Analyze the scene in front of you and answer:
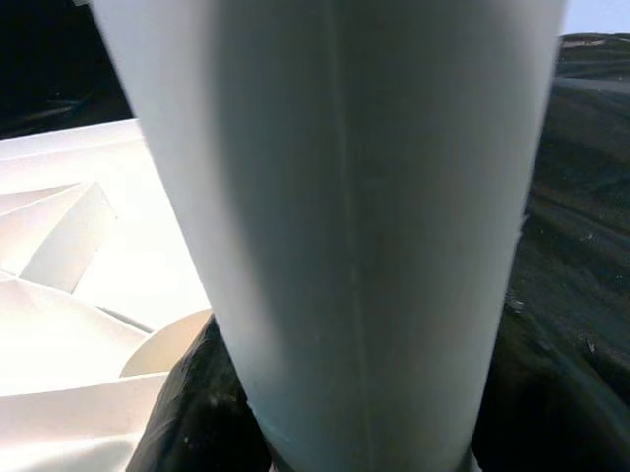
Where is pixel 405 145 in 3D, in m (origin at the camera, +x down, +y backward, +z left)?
(-0.010, -0.044, -0.010)

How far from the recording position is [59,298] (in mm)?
183

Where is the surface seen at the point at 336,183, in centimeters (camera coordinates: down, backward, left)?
(-0.6, -4.5, -0.2)

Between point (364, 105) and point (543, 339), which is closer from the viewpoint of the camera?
point (364, 105)

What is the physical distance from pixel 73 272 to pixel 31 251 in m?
0.030

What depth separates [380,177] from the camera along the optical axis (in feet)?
0.147

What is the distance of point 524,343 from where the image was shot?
0.061m

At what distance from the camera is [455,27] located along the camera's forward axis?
0.039 m

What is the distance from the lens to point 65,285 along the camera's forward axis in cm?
20.4

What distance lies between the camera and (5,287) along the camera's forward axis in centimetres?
18.7

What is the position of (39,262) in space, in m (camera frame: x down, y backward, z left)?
(0.016, -0.207, 0.144)

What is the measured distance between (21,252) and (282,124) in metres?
0.236

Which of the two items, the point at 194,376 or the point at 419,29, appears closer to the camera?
the point at 419,29

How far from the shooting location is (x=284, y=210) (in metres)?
0.048

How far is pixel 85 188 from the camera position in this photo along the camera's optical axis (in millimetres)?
246

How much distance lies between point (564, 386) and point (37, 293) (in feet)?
0.687

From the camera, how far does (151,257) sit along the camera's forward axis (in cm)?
20.9

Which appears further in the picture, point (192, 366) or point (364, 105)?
point (192, 366)

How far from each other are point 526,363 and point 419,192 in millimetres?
33
